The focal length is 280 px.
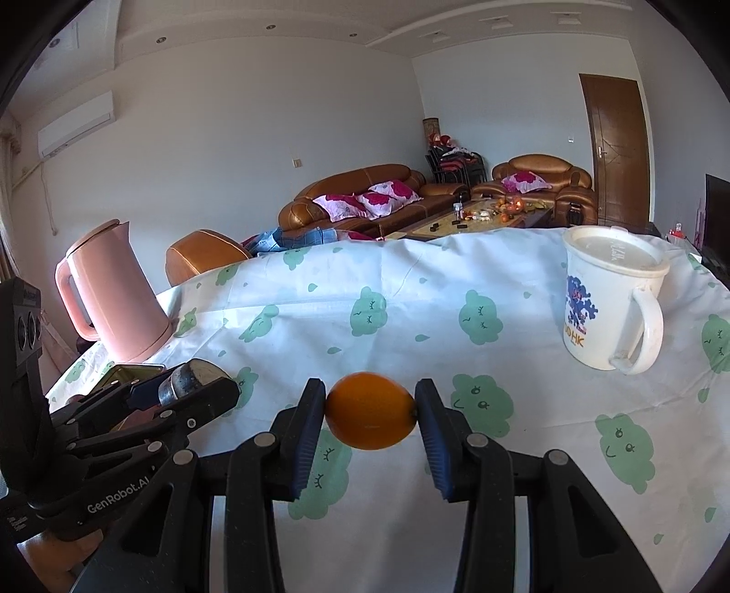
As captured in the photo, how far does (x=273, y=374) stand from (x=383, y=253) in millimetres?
186

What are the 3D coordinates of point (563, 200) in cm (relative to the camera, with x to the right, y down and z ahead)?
(202.4, -117.5, 221.1)

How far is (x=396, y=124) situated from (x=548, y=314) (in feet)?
13.546

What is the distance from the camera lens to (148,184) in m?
1.635

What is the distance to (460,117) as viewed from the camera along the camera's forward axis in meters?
3.314

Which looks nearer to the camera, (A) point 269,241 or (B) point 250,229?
(A) point 269,241

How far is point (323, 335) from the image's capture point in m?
0.298

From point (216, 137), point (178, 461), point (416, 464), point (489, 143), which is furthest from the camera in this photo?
point (489, 143)

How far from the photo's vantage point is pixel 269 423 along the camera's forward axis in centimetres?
20.5

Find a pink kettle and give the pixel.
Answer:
(117, 292)

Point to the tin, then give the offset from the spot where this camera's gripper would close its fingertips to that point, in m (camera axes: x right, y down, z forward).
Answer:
(130, 372), offset (-0.306, 0.038, 0.127)

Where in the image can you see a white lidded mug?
[612, 301]

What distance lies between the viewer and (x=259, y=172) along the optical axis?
92.12 inches

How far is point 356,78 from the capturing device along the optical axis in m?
2.699

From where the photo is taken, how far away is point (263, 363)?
0.908ft

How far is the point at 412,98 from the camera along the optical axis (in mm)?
3396

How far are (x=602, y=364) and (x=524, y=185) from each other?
10.515 ft

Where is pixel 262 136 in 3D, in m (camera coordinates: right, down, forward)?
(-1.059, -1.769, 2.235)

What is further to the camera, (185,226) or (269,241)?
(185,226)

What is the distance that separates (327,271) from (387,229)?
208.3 centimetres
